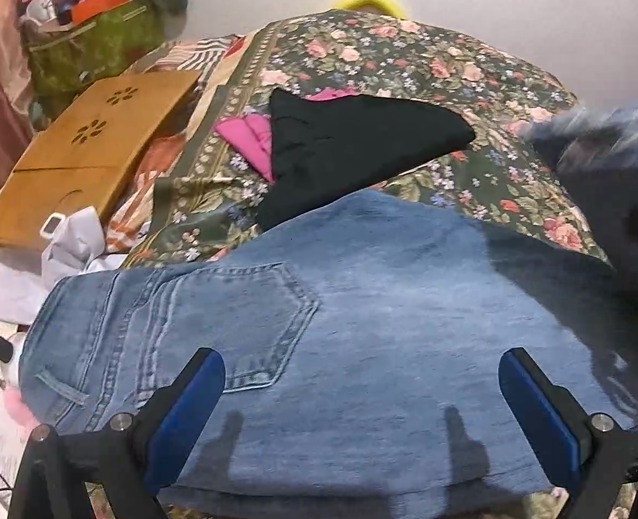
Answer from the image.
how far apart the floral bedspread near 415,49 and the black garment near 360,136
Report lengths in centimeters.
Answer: 40.0cm
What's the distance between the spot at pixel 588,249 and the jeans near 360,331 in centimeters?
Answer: 32.4cm
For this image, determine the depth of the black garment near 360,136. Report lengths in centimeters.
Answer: 38.6cm
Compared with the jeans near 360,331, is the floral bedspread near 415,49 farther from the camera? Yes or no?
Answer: Yes
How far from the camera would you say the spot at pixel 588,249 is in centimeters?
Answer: 30.6cm
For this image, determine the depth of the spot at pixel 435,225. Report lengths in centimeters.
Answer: 26.1cm
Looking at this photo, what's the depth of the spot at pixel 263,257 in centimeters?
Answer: 26.2cm
